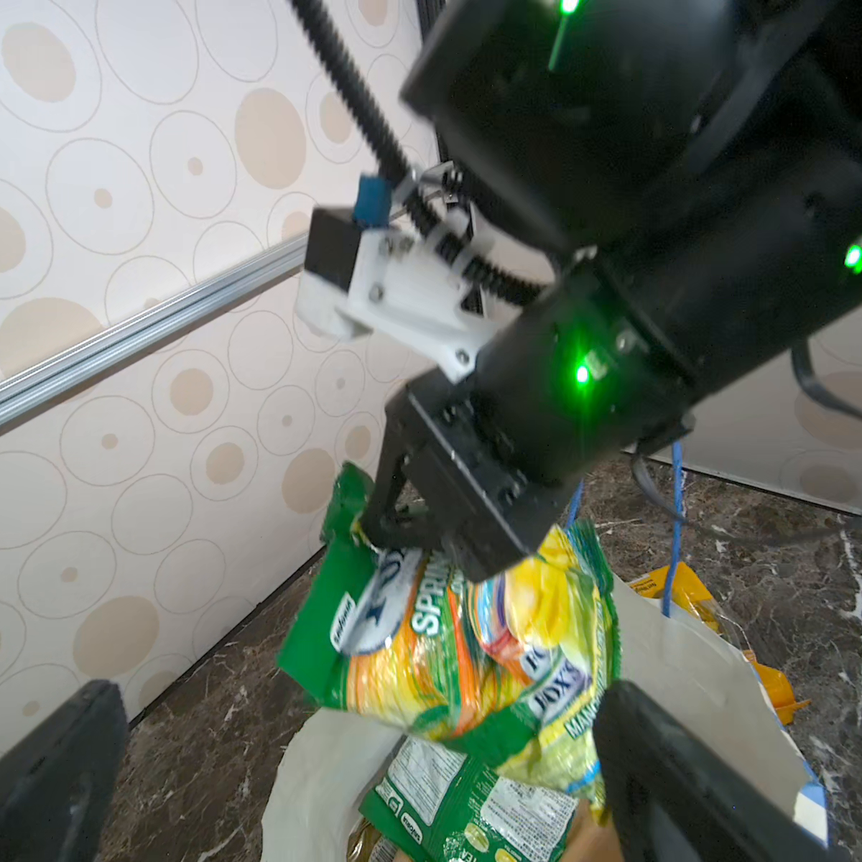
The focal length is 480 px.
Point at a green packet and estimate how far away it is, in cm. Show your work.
Pixel: (483, 666)
Endpoints: (316, 576), (617, 673)
Size in the image = sqrt((617 - 316)^2 + (673 - 576)^2) = 316 px
True size: about 13.1 cm
Distance = focal length * true size / size in the image = 480 * 13.1 / 316 = 19.9 cm
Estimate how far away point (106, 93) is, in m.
0.491
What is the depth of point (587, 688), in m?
0.185
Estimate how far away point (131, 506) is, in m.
0.612
